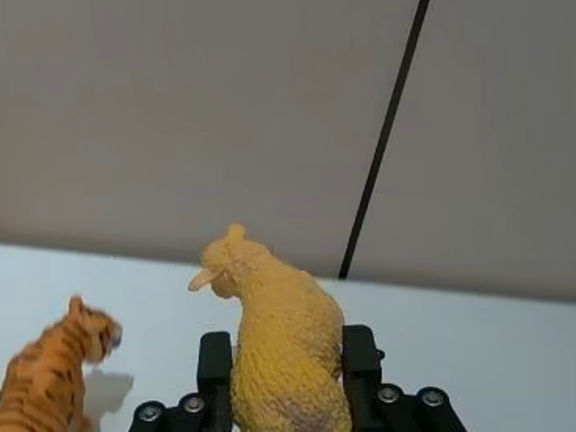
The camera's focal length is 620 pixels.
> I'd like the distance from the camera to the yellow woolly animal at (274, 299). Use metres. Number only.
0.171
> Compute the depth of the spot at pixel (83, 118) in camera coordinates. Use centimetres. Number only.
25.8
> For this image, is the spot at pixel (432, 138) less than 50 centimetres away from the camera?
Yes
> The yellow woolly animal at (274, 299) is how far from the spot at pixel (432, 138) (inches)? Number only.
5.1
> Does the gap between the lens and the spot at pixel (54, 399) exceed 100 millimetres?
Yes
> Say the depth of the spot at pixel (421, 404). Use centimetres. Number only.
14.7
